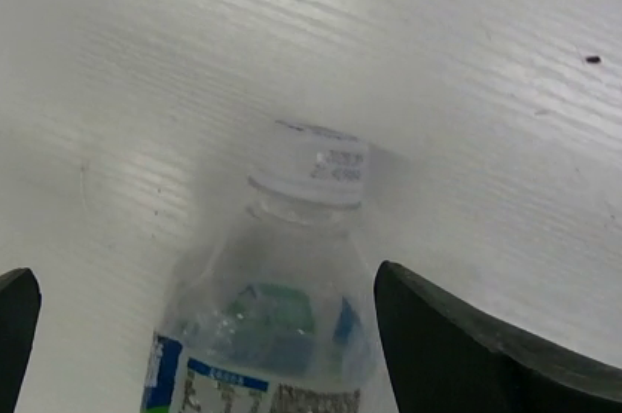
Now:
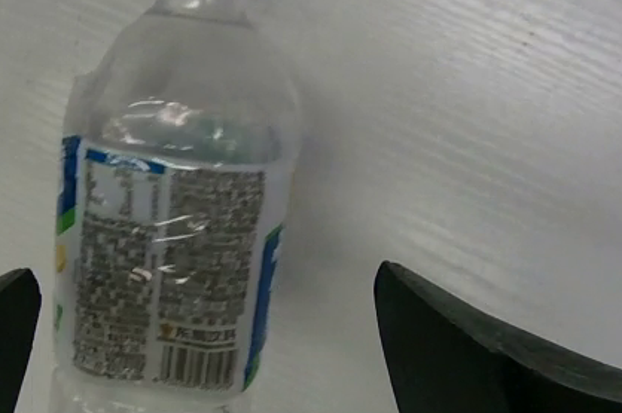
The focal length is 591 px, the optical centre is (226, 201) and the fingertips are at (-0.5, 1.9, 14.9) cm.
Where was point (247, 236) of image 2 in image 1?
out of view
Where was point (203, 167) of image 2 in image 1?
[302, 386]
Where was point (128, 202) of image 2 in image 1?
out of view
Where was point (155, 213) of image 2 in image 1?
out of view
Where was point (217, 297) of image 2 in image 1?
out of view
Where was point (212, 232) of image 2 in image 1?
out of view
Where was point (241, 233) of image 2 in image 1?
out of view
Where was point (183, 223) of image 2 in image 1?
out of view
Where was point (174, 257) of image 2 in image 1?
out of view
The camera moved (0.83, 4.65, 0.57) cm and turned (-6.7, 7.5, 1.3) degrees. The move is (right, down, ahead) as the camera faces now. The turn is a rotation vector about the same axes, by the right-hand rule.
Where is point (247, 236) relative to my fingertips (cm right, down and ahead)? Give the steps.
Match in image 1: out of view, so can't triangulate
Estimated depth ~ 15.3 cm
Right of the camera = (x - centre x) * depth / focal length = (247 - 226) * 15.3 / 591 = 0.5 cm
Down from the camera = (y - centre y) * depth / focal length = (236 - 201) * 15.3 / 591 = 0.9 cm
From the fingertips = (right, down, depth) - fingertips = (0.5, 0.9, 15.3) - (-0.5, 1.9, 14.9) = (1.0, -1.0, 0.4) cm
Between the fingers? maybe
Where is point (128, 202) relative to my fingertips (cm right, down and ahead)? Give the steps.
Match in image 1: out of view, so can't triangulate
Estimated depth ~ 14.8 cm
Right of the camera = (x - centre x) * depth / focal length = (128 - 226) * 14.8 / 591 = -2.5 cm
Down from the camera = (y - centre y) * depth / focal length = (202 - 201) * 14.8 / 591 = 0.0 cm
From the fingertips = (right, down, depth) - fingertips = (-2.5, 0.0, 14.8) - (-0.5, 1.9, 14.9) = (-2.0, -1.9, -0.1) cm
Between the fingers? maybe
